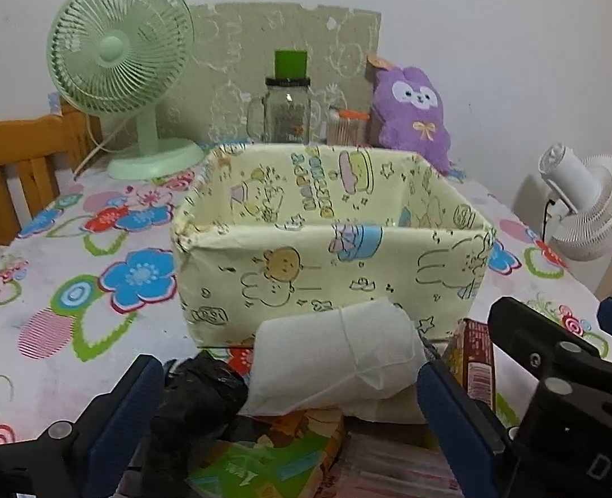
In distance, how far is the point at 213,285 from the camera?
0.194 meters

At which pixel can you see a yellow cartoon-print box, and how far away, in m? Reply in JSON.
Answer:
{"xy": [331, 259], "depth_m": 0.195}

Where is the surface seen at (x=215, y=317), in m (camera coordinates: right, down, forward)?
(-0.057, 0.043, 0.211)

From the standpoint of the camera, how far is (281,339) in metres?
0.186

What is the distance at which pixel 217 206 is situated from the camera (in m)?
0.273

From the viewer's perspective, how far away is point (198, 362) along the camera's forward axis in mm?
187

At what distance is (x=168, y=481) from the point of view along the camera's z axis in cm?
12.4

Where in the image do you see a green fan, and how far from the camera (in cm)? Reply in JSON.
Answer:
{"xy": [119, 61], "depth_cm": 34.9}

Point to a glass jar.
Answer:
(285, 109)

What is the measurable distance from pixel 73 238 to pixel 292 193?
0.844 feet

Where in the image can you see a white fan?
[593, 208]

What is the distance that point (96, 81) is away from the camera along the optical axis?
358mm

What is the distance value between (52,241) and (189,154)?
0.277m

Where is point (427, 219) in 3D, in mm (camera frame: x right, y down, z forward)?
(101, -25, 276)

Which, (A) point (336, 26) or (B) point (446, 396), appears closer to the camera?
(B) point (446, 396)

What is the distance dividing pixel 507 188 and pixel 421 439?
0.816m

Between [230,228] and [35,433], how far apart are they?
186mm

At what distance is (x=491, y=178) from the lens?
762 millimetres

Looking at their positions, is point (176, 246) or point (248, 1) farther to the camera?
point (248, 1)

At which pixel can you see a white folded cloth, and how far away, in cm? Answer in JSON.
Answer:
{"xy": [336, 360], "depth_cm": 16.3}

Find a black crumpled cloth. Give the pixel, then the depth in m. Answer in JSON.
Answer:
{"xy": [190, 422], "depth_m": 0.149}

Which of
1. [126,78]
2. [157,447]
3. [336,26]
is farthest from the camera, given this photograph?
[336,26]

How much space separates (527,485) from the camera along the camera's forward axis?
50 millimetres
